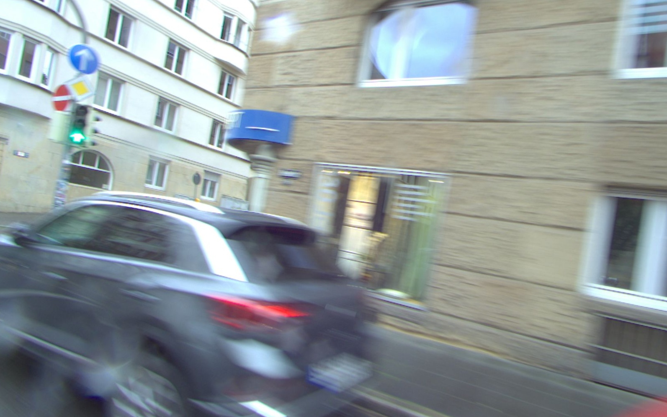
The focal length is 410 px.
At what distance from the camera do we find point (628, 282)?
5.34m

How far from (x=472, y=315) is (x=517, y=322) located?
2.03 feet

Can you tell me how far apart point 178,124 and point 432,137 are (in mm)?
21602

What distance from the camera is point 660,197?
4960mm

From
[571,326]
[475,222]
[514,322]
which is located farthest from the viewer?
[475,222]

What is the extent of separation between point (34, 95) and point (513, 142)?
20.2m

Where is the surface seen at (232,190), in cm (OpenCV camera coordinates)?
(-682, -118, 2860)

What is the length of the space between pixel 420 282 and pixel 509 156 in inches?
94.3

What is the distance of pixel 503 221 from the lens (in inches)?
227

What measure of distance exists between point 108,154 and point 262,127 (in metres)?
16.9

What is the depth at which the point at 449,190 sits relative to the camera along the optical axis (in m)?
6.22

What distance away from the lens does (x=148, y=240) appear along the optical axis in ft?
9.43

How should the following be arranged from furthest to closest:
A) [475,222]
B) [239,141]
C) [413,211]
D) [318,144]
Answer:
[239,141] → [318,144] → [413,211] → [475,222]

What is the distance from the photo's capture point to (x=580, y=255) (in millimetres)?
5163

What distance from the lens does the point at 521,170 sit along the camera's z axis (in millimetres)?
5722

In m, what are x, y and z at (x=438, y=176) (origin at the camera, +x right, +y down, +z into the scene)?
(1.64, -0.48, 6.40)

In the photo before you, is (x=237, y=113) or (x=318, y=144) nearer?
(x=318, y=144)

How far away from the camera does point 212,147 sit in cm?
2724

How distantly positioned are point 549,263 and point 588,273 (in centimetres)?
49

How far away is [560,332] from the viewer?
517cm

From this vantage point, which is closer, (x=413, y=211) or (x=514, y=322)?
(x=514, y=322)

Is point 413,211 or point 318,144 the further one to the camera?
point 318,144

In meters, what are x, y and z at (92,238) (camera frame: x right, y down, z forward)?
(-1.74, 0.21, 3.09)
